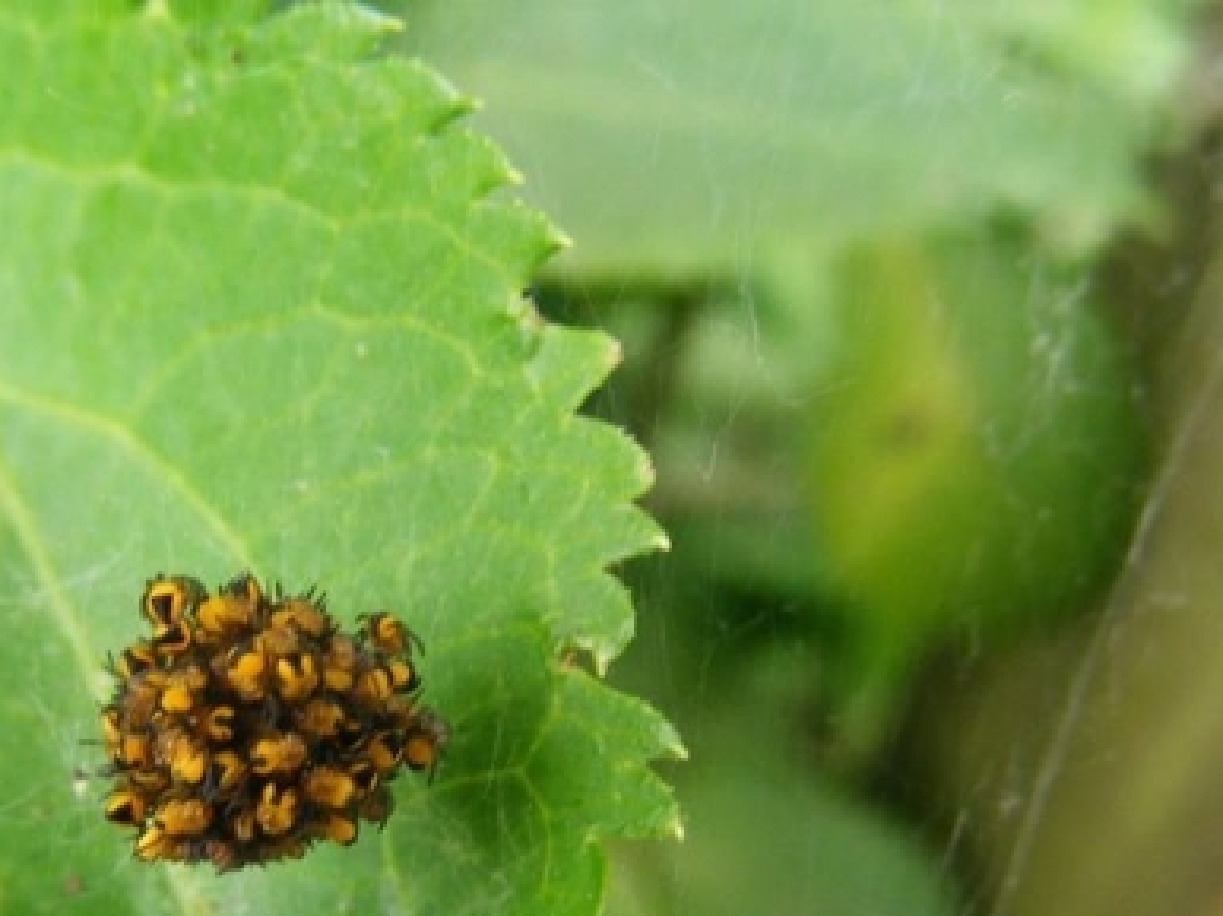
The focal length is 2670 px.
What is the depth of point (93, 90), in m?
0.11
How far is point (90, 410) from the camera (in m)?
0.11
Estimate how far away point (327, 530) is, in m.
0.10
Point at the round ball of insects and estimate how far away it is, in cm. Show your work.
Position in the image: (258, 724)
Endpoints: (106, 746), (435, 714)
Size in pixels = √((435 − 106)² + (746 − 714)²) = 331 px
Actual size ≈ 1.2 cm
Distance = focal length × actual size / size in pixels = 2670 × 1.2 / 331 = 9.7 cm
